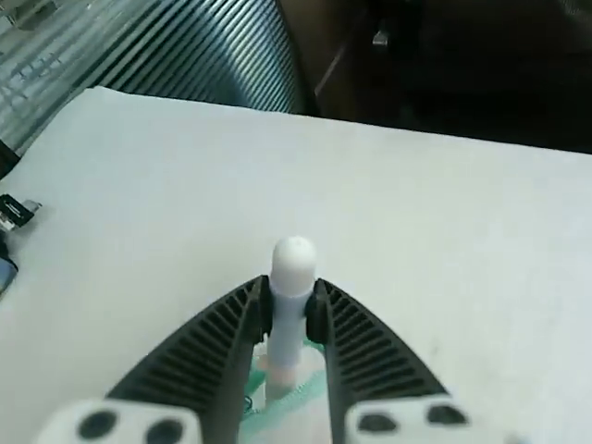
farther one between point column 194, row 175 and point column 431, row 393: Point column 194, row 175.
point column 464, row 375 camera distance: 342 mm.
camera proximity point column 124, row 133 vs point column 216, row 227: Point column 216, row 227.
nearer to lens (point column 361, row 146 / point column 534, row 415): Point column 534, row 415.
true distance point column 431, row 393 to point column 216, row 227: 412 mm.
